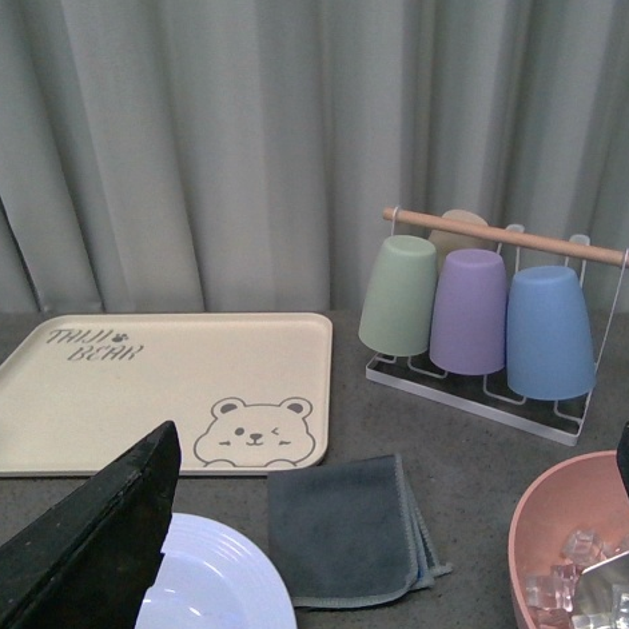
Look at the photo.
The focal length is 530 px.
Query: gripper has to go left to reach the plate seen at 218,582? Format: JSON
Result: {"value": true}
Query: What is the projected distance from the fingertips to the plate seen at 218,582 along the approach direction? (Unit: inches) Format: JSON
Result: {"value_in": 5.9}
